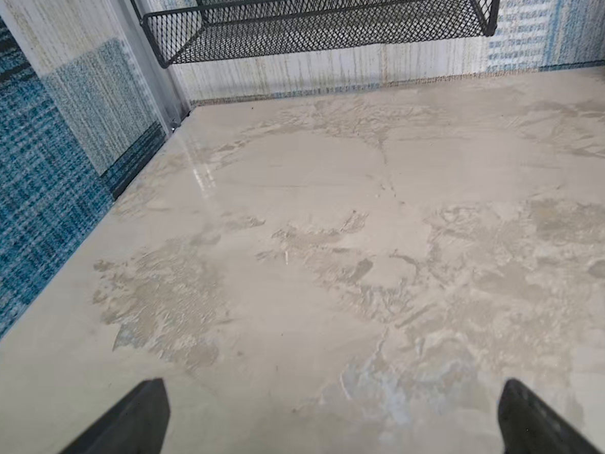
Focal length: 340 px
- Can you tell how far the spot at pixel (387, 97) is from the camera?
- 40.0 centimeters
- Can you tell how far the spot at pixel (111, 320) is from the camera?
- 24.3 centimeters
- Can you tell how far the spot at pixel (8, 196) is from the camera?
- 32.4 centimeters
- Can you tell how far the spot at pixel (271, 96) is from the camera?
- 47.7 centimeters
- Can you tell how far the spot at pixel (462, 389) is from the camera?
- 16.6 centimeters
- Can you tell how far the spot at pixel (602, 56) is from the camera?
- 38.4 centimeters
